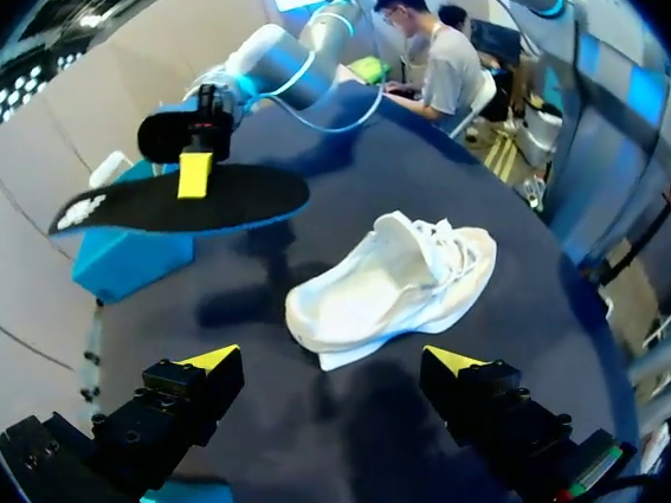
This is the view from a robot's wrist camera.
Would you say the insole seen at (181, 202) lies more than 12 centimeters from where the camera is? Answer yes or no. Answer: Yes
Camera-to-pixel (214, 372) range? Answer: 7.2 centimeters
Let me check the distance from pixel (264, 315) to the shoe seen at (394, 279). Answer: 19.6 centimeters
